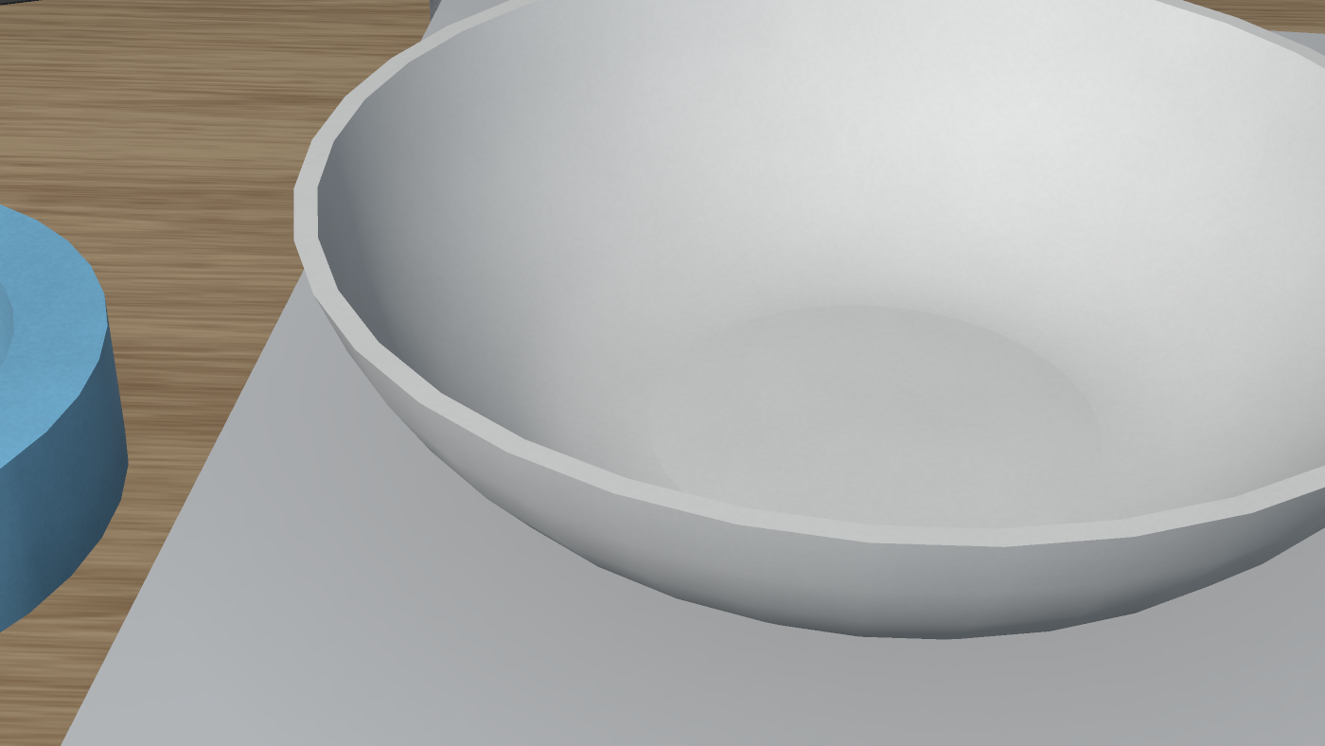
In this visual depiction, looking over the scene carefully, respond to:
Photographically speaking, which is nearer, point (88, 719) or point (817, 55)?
point (88, 719)

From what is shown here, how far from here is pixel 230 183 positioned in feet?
1.278

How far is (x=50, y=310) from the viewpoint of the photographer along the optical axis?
307 mm

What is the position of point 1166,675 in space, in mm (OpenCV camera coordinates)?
(62, 37, 265)

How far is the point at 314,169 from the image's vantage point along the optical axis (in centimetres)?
28.2

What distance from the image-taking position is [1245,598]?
0.278 meters

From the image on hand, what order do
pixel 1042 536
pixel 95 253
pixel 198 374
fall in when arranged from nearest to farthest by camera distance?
1. pixel 1042 536
2. pixel 198 374
3. pixel 95 253

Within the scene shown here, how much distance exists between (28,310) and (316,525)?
5.6 cm

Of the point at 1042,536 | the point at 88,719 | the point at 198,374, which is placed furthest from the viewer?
the point at 198,374

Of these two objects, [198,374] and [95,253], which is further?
[95,253]

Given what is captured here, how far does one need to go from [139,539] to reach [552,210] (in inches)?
3.07

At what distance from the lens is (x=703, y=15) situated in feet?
1.123

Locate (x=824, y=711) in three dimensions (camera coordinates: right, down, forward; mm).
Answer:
(20, 41, 259)

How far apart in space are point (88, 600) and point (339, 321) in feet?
0.220

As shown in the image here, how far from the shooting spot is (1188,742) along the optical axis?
255mm

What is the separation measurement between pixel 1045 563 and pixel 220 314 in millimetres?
175

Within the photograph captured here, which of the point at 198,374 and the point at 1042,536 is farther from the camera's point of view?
the point at 198,374

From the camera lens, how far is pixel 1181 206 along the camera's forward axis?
326 mm

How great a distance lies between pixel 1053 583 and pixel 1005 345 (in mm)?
100

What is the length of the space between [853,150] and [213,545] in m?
0.123

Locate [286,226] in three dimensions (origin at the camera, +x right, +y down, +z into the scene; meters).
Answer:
(-0.066, -0.026, 0.376)

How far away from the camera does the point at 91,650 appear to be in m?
0.282

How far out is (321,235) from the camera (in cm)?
26.9
